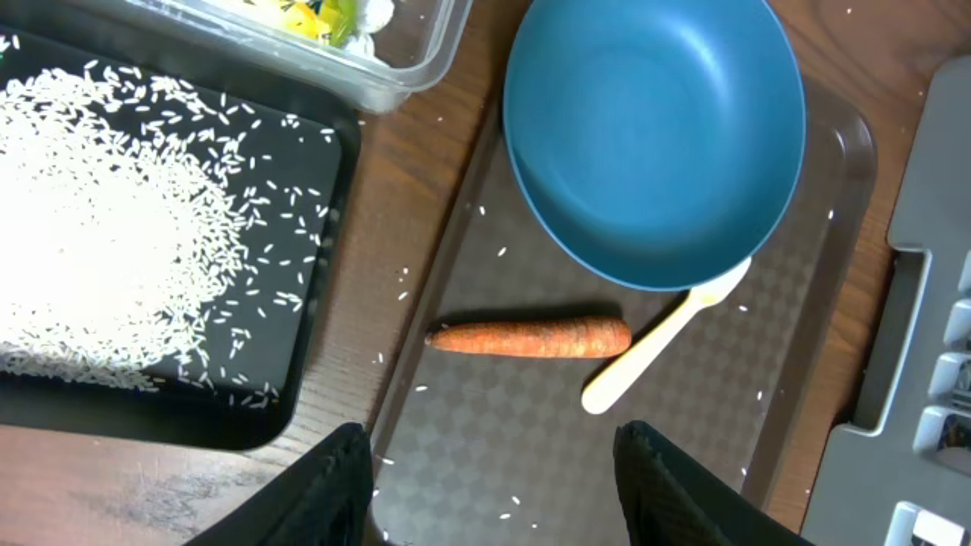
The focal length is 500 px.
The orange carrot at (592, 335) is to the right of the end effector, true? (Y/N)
Y

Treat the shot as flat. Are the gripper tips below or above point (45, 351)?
The gripper tips appear below point (45, 351) in the shot.

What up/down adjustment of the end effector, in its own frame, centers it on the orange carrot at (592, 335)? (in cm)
The up/down offset of the orange carrot at (592, 335) from the tool axis, in the gripper frame, is 10.0 cm down.

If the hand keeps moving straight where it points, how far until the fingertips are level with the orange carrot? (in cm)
Projected onto the approach axis, the distance from the fingertips to the orange carrot comes to 19.1 cm.

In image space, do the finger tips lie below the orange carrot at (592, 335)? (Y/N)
Y.

